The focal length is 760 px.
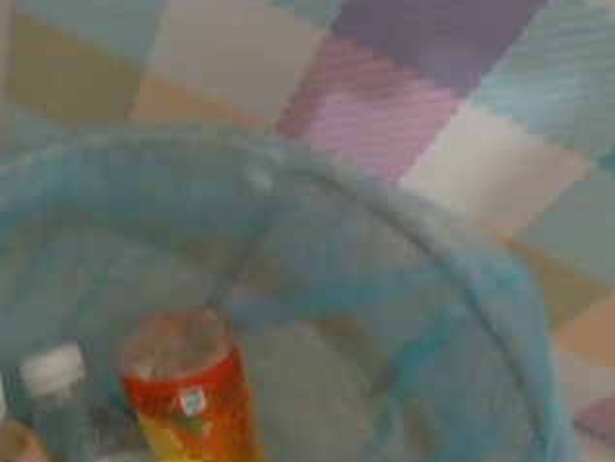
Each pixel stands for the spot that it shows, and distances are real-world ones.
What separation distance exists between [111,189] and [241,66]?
16.5 cm

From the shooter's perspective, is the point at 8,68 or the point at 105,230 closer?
the point at 105,230

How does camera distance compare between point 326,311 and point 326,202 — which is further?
point 326,311

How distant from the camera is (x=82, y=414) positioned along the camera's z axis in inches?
15.89

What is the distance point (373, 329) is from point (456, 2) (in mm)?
169

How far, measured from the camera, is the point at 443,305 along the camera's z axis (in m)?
0.328

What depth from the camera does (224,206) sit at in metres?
0.338

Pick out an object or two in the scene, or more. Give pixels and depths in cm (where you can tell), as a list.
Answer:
- orange bottle (185, 396): 36.7 cm
- clear bottle (68, 416)

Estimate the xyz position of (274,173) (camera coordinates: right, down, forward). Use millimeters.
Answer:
(-14, -24, 323)

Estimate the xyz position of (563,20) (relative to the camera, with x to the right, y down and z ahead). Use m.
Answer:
(0.128, -0.105, 0.376)

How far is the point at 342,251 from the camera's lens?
343 millimetres

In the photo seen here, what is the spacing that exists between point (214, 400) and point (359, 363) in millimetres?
74

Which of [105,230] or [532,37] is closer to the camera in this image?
[105,230]

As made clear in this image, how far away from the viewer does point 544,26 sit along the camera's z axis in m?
0.382

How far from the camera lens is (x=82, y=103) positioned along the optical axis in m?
0.509

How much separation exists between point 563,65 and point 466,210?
0.432ft

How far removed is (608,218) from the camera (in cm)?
47.6

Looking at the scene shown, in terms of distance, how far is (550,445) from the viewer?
0.930 ft
